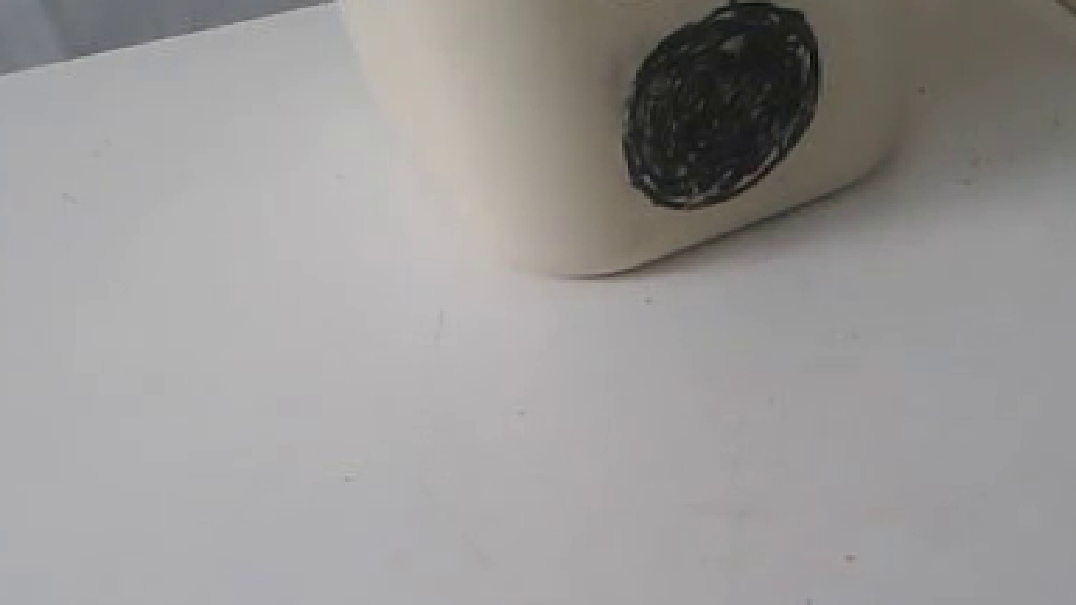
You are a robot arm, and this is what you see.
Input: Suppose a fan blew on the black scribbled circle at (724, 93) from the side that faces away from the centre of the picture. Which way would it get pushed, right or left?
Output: left
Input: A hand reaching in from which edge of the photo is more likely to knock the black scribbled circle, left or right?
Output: right
